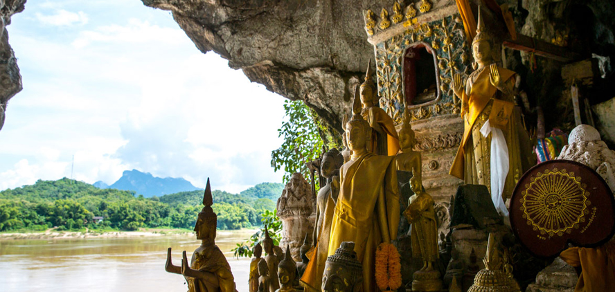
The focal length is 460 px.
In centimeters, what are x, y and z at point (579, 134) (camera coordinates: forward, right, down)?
(360, 213, -9)

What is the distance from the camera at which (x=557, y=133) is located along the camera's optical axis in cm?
745

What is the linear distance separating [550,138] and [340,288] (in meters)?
5.89

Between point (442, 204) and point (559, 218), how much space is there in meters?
3.11

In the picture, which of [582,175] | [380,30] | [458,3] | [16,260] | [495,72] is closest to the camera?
[582,175]

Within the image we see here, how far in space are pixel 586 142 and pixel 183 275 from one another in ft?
11.1

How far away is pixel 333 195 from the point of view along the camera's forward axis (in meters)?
3.77

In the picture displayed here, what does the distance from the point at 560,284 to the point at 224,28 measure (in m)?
9.68

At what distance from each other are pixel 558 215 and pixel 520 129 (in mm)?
2361

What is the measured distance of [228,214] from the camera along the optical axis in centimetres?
1761

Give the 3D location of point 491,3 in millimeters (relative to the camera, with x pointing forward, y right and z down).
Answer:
(7031, 2823, -2195)

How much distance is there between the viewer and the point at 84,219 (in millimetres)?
21094

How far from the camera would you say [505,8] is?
273 inches

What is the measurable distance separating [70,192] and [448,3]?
948 inches

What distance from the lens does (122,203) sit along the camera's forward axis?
21875 millimetres

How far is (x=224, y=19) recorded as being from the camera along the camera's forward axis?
11070 mm

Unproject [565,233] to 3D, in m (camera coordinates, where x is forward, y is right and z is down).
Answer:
(3.09, 1.74, 0.59)

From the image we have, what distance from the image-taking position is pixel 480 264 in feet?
11.8

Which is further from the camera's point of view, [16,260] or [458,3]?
[16,260]

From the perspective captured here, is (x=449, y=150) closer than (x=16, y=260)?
Yes

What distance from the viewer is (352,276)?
9.50ft

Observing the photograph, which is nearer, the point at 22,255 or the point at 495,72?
the point at 495,72

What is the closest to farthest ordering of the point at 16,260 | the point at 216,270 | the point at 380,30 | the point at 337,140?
the point at 216,270
the point at 380,30
the point at 337,140
the point at 16,260
